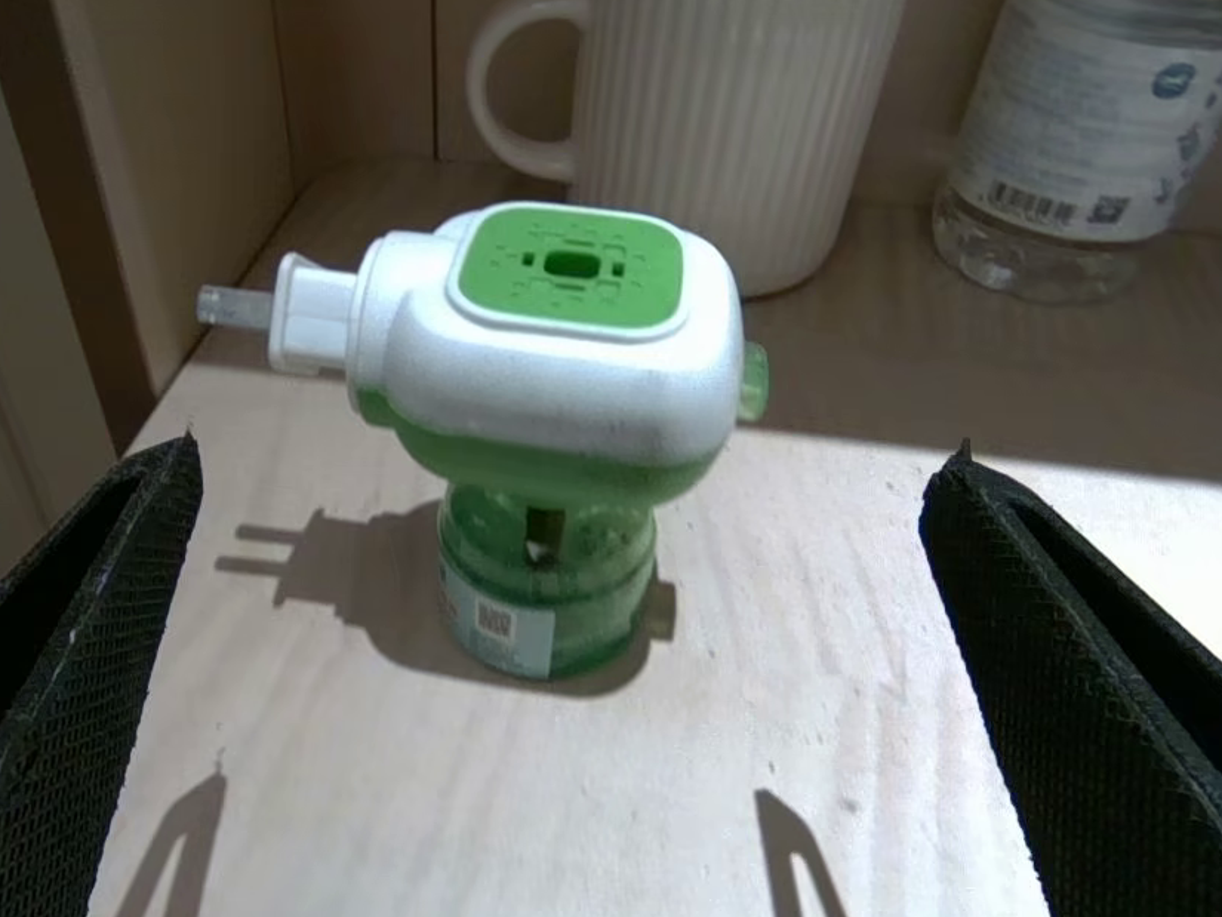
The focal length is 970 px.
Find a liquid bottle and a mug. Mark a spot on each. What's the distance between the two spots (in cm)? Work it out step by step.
Liquid bottle: at (1132, 39), depth ≈ 25.4 cm
Mug: at (730, 61), depth ≈ 25.5 cm
Gap in the image plane ≈ 10.8 cm
Depth gap = 25.5 - 25.4 = 0.1 cm
Distance = √(gap in the image plane² + depth gap²) = √(10.8² + 0.1²) = 10.8 cm
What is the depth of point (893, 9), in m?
0.257
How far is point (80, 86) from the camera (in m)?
0.211
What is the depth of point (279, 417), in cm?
26.1
